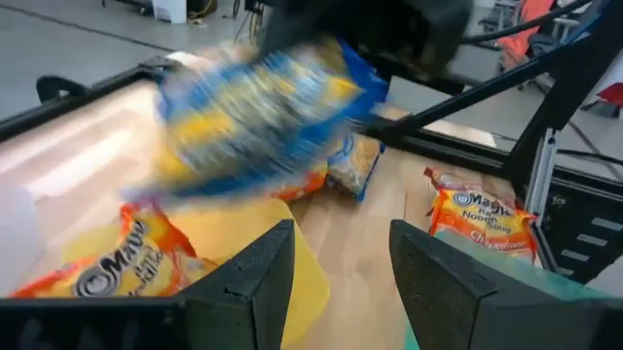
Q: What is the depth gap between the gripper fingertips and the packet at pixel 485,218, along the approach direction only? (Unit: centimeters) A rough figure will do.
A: 23 centimeters
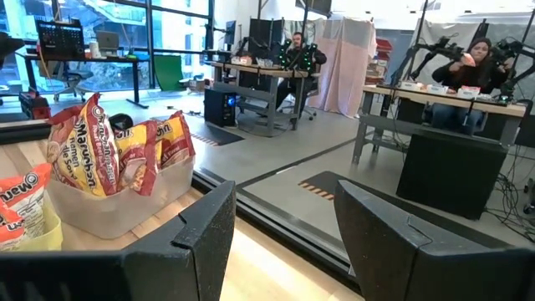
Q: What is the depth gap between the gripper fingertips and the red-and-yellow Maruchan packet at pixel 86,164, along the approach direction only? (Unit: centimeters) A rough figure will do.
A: 20 centimeters
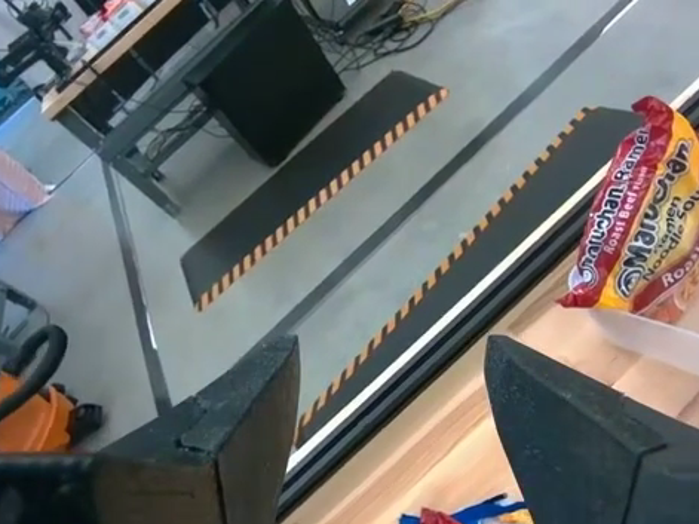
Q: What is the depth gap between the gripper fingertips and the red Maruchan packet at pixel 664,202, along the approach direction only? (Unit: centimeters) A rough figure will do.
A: 18 centimeters
